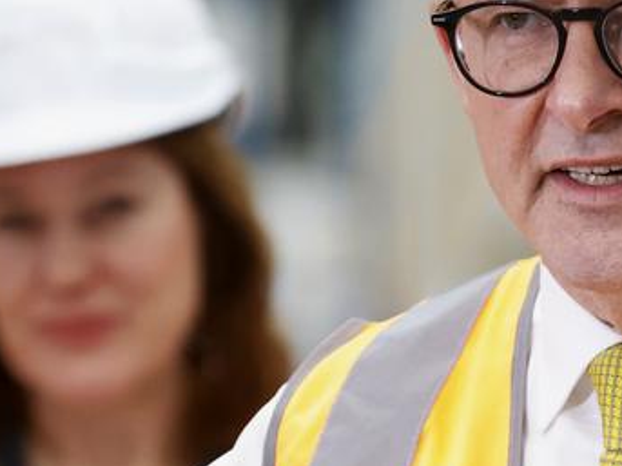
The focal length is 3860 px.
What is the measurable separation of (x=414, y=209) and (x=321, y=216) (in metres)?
0.29

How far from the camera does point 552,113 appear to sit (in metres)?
3.08

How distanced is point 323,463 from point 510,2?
1.86ft

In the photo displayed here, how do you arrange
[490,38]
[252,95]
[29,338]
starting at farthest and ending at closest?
[252,95] > [29,338] > [490,38]

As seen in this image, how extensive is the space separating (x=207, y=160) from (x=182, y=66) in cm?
22

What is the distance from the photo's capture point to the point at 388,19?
47.8 feet

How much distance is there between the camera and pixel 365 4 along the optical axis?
12984mm

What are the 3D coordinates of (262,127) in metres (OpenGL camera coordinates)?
(-0.16, 0.35, -12.78)

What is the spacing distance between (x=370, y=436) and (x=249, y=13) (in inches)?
354

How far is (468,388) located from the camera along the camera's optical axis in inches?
137

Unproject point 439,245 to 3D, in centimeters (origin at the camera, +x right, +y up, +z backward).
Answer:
(38, -4, -1153)

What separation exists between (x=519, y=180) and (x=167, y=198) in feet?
8.47

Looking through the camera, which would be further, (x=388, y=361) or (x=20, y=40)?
(x=20, y=40)

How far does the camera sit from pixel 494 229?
10.3 metres

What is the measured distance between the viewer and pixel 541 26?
3.10 m

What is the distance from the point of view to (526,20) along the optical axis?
312cm

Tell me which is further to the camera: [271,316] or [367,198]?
[367,198]

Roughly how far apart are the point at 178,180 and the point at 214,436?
39 cm

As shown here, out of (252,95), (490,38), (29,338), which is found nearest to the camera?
(490,38)

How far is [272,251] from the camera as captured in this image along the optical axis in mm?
6031

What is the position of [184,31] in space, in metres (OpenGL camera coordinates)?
(-0.20, 0.32, -6.11)

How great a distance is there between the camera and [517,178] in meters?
3.17

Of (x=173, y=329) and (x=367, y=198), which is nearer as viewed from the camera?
(x=173, y=329)
